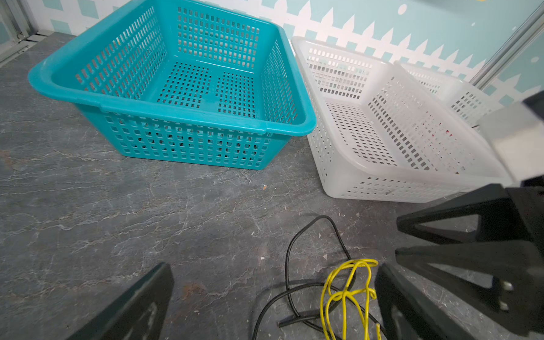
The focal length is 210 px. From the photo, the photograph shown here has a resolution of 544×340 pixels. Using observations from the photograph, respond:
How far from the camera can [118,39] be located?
26.3 cm

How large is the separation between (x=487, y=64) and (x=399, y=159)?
560 mm

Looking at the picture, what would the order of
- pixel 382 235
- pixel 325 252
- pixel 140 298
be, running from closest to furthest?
1. pixel 140 298
2. pixel 325 252
3. pixel 382 235

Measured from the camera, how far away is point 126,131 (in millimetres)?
214

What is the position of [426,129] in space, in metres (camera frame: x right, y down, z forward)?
(0.285, -0.070, 0.374)

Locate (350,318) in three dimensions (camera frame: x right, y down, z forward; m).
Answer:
(0.080, 0.140, 0.217)

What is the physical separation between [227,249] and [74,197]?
0.168 m

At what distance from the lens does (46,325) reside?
162 mm

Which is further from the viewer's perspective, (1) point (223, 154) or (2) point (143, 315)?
(1) point (223, 154)

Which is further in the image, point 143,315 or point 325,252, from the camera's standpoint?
point 325,252

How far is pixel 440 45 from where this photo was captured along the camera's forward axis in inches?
22.32

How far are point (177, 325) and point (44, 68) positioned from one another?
0.231 metres

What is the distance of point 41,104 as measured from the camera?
27.7 centimetres

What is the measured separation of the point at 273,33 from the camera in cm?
42.9

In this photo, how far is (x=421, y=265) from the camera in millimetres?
171

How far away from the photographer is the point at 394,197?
30.6 cm

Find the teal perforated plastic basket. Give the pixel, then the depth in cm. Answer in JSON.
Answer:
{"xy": [178, 110], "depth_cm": 18.2}

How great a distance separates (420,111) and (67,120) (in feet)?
1.881
